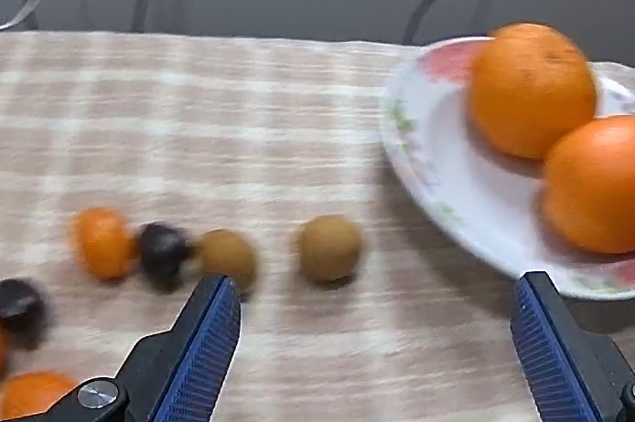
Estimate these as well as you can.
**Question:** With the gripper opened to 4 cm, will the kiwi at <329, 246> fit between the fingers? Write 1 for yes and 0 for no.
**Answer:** 1

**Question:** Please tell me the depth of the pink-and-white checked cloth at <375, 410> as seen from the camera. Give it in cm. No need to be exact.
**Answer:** Roughly 19 cm from the viewpoint.

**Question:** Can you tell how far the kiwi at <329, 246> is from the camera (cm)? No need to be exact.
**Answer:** That's 21 cm.

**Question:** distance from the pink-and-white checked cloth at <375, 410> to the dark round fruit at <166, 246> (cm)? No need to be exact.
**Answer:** They're about 10 cm apart.

